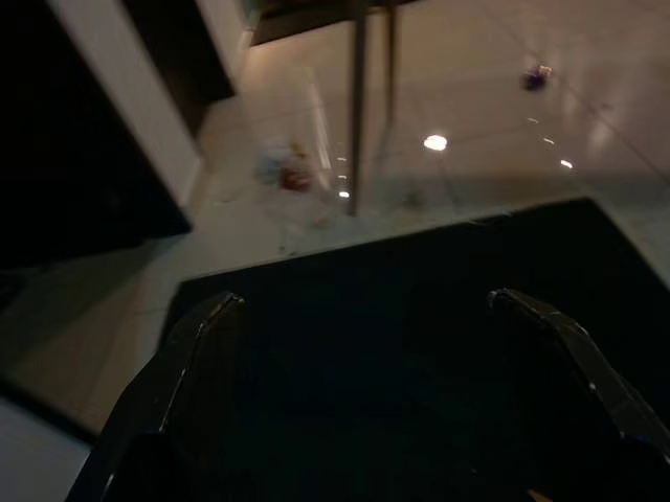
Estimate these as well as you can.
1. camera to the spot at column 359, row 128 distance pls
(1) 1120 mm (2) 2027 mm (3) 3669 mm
(1)
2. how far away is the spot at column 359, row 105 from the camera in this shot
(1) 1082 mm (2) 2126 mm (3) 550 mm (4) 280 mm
(1)
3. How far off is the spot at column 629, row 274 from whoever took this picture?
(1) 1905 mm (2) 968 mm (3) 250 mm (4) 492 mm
(2)
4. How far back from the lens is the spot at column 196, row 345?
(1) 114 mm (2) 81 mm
(2)
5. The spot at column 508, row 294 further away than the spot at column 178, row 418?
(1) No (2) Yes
(2)
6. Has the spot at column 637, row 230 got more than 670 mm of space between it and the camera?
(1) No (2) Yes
(2)
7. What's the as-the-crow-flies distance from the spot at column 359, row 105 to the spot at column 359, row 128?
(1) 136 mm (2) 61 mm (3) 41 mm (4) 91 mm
(2)
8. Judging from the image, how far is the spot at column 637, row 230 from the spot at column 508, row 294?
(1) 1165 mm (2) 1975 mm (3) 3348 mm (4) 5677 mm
(1)
